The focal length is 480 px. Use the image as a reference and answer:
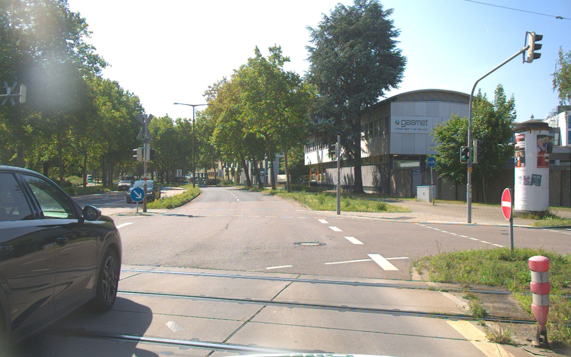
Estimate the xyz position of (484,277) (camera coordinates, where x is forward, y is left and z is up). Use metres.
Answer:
(7.52, -3.04, -1.52)

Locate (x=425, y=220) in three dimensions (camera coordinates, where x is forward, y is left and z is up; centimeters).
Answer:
(1835, -517, -164)

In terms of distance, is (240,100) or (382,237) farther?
(240,100)

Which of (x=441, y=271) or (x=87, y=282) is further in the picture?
(x=441, y=271)

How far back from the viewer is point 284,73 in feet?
134

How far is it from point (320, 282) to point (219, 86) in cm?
5953

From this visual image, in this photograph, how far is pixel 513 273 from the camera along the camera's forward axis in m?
7.65

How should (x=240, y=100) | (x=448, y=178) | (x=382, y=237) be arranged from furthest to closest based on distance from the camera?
(x=240, y=100) > (x=448, y=178) > (x=382, y=237)

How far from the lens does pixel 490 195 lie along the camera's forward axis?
35244mm

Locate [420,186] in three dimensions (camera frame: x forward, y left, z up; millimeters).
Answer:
(34091, -9228, -701)

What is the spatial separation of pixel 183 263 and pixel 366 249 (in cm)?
397

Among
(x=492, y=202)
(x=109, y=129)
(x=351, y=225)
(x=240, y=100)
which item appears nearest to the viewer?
(x=351, y=225)

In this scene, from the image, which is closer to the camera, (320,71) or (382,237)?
(382,237)

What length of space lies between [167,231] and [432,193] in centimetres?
2421

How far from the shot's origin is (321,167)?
246ft

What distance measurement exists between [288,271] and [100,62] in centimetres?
3967

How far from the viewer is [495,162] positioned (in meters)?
33.2

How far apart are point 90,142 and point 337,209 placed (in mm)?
52971

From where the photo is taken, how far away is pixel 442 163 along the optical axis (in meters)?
36.1

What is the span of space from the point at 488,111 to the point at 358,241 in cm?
2487

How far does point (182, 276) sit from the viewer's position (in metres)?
7.74

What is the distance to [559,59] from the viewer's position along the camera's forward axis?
2616 cm

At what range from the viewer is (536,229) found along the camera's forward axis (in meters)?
15.6
